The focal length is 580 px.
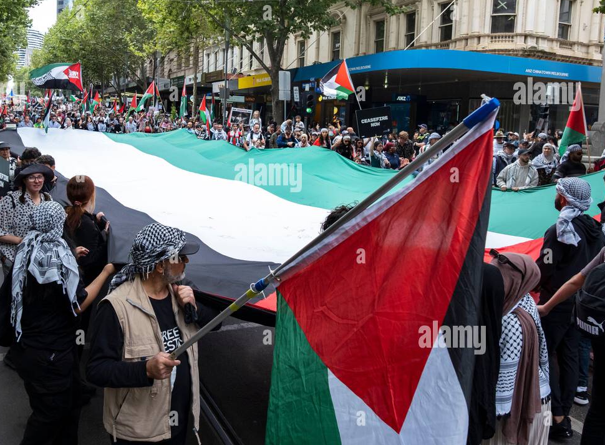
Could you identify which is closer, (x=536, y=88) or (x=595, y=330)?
(x=595, y=330)

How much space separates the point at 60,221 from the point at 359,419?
2.16m

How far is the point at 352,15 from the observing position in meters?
31.7

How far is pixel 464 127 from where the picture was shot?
224 cm

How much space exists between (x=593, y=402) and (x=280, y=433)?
225 centimetres

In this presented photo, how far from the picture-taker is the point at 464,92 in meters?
27.6

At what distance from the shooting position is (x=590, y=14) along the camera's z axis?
1060 inches

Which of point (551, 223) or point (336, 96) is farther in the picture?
point (336, 96)

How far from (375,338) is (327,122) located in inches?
1250

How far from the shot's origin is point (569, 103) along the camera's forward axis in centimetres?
2707

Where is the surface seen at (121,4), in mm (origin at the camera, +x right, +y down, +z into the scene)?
(-15780, -19086, 49268)

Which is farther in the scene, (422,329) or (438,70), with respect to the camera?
(438,70)

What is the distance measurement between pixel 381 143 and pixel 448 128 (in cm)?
1293

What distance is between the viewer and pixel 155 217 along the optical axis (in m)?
5.48

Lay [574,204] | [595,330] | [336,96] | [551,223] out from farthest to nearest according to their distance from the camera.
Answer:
[336,96], [551,223], [574,204], [595,330]

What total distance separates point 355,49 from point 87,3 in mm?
33011

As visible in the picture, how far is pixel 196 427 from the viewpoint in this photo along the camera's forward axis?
3.10 m

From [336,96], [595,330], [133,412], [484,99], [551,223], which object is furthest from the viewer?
[336,96]

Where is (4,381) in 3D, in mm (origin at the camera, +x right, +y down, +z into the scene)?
(-2750, 1461, 5233)

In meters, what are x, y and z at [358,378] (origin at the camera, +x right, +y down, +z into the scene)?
(0.24, 0.67, 2.54)

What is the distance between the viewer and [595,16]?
2726cm

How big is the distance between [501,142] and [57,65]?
12.1 m

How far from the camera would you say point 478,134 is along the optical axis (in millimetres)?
2295
